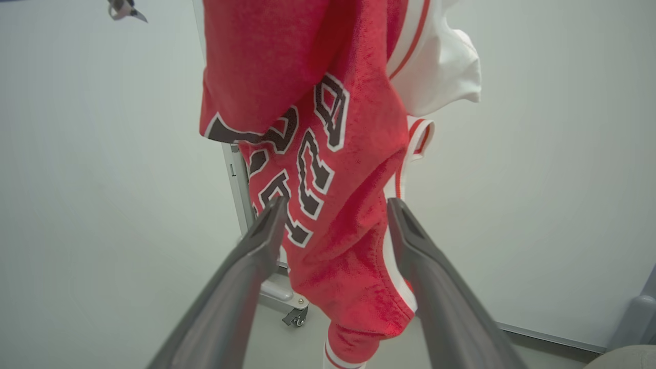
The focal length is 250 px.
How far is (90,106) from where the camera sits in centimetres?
40.6

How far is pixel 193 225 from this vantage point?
606 millimetres

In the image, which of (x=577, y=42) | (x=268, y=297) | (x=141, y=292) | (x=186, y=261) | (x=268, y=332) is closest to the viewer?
(x=577, y=42)

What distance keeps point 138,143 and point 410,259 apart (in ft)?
1.87

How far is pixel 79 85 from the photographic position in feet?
1.28

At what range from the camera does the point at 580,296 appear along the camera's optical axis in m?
0.52

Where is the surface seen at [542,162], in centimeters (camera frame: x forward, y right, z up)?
(47.5, 41.7, 4.1)

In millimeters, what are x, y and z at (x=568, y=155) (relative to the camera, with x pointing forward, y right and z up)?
(453, 450, 54)

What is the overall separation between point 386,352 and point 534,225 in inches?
18.43

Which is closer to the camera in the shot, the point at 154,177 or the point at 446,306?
the point at 446,306

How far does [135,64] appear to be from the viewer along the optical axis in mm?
455

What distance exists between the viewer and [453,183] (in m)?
0.56

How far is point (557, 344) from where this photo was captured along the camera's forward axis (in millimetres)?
615

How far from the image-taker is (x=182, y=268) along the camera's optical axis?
1.941 ft

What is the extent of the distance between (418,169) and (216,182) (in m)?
0.51

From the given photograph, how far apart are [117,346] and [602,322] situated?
1021 millimetres

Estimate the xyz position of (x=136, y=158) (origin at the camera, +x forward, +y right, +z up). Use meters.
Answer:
(0.479, -0.373, 0.050)

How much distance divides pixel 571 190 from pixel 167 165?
0.82 meters

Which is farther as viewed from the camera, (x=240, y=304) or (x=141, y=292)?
(x=141, y=292)

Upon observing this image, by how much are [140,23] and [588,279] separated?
1.03 meters

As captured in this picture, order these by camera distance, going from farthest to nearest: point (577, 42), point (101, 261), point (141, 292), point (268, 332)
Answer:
point (268, 332) > point (141, 292) > point (101, 261) > point (577, 42)

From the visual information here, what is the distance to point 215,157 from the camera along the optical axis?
0.64m

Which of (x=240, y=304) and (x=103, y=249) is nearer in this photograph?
(x=240, y=304)
